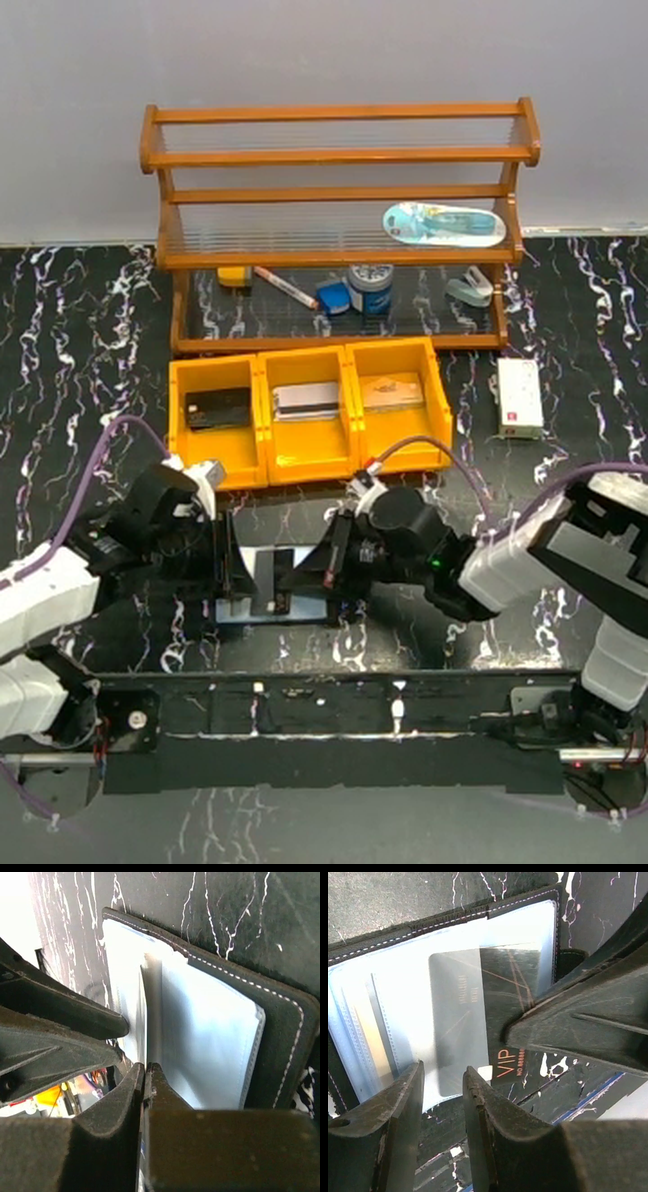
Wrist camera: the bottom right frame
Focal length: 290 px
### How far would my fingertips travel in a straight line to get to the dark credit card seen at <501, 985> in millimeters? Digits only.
54

